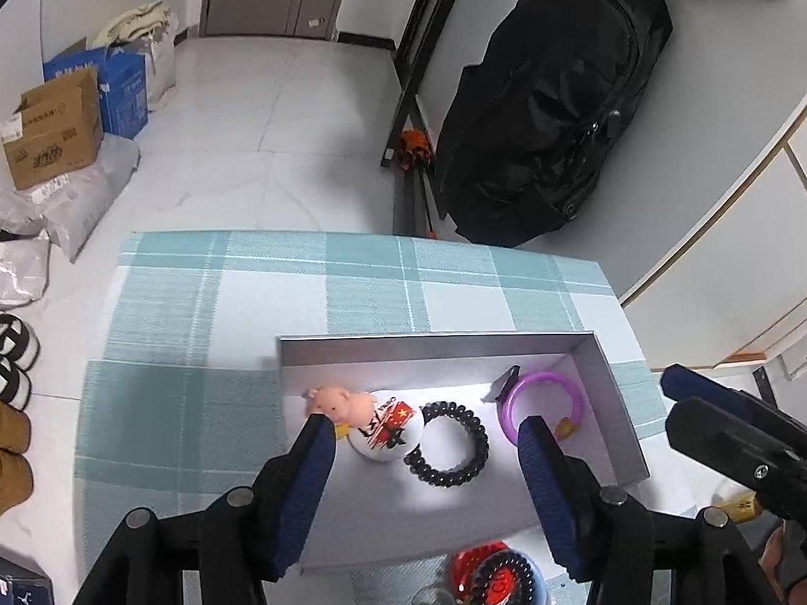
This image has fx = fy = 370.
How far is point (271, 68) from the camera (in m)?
1.267
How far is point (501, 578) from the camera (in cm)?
16.9
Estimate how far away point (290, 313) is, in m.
0.226
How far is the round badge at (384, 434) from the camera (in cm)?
20.7
